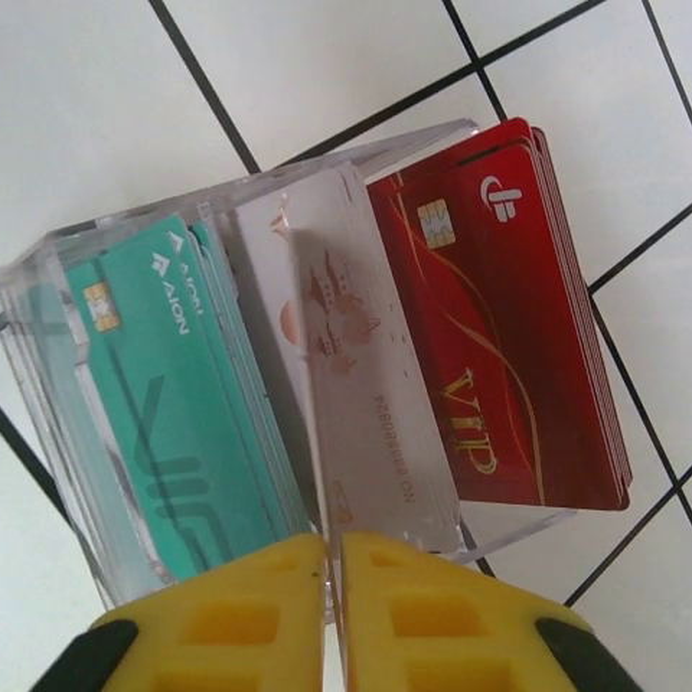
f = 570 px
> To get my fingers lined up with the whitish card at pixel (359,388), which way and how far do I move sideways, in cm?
right by 0.6
